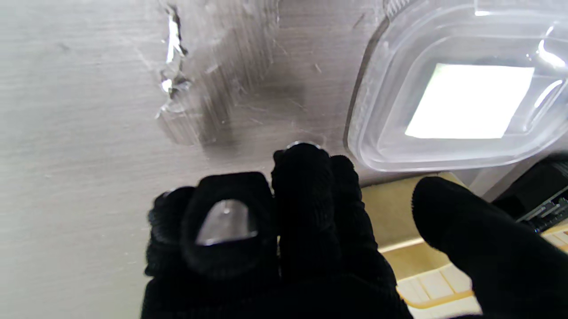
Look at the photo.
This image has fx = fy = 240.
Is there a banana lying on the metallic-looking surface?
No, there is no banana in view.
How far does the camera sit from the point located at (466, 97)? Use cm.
About 16cm
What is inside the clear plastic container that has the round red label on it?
The label is white and four-sided.
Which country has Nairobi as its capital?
Kenya
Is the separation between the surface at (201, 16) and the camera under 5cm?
Nope
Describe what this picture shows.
Black-covered gripper fingers reach over a grey, metallic-looking surface with a crumpled clear piece of plastic, a clear plastic container with a white patch, and some yellowish and black items at the right.
